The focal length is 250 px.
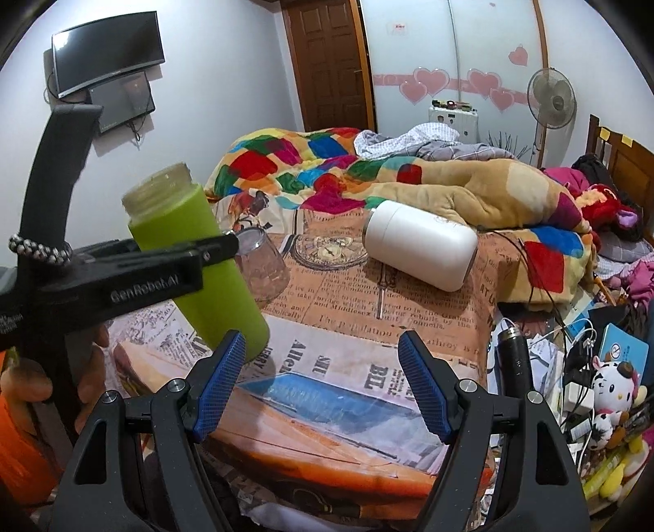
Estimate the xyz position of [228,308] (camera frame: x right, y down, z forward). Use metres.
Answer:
(-0.069, 0.029, 0.183)

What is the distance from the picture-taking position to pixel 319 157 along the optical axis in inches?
37.78

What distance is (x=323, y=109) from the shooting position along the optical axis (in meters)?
2.443

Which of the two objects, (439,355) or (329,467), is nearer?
(329,467)

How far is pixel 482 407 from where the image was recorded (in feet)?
0.203

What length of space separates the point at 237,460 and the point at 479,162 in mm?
781

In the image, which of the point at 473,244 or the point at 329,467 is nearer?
the point at 329,467

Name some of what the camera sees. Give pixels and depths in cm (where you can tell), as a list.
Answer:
- green cup [222,300]: 17.6 cm
- white flask [421,249]: 27.0 cm
- patchwork quilt [327,163]
- clear glass [262,265]
- bed [368,327]: 28.6 cm

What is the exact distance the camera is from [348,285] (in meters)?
0.338

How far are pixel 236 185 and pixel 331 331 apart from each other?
0.661m

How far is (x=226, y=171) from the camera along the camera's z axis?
32.67 inches

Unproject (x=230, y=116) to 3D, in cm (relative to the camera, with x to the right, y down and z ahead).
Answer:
(-72.1, -124.9, 168.9)

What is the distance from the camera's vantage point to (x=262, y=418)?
0.748 ft

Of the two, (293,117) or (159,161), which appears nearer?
(159,161)

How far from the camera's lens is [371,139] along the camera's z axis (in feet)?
3.161

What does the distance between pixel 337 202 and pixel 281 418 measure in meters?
0.577

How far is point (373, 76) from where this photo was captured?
1.563 meters

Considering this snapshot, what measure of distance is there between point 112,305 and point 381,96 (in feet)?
7.293
